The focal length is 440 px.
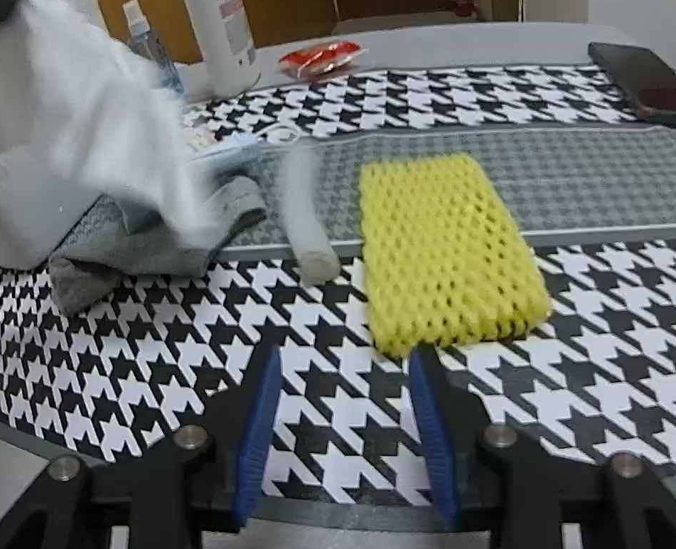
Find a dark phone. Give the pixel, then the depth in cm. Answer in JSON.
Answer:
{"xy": [656, 85], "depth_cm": 26.3}

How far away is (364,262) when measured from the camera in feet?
0.633

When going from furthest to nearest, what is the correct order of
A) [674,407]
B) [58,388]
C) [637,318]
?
[58,388] → [637,318] → [674,407]

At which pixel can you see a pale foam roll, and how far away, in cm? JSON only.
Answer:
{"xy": [308, 220], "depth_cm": 23.6}

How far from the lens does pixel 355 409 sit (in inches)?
6.08

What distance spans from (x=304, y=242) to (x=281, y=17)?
2.330 m

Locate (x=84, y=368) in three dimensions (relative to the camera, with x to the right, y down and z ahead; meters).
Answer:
(-0.127, 0.050, 0.190)

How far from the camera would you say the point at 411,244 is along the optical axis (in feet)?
0.626

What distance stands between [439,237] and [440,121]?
0.139m

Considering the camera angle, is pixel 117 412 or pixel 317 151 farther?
pixel 317 151

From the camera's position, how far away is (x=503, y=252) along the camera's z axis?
0.174m

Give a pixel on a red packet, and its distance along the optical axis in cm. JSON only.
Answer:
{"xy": [322, 57], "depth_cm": 37.7}

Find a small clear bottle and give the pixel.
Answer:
[144, 39]

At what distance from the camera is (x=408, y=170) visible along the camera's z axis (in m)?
0.228

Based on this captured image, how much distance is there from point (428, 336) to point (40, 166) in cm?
27.6

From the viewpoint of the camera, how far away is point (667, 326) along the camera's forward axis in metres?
0.144

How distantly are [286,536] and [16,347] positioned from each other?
19.9cm

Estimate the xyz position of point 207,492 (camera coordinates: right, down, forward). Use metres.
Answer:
(-0.023, 0.038, 0.067)

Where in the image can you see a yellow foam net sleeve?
(446, 249)

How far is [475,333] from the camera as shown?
0.524ft

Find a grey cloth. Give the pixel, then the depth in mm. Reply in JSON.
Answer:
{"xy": [158, 249], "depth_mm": 231}

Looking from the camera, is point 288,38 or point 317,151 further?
point 288,38

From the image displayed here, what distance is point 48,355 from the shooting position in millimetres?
200
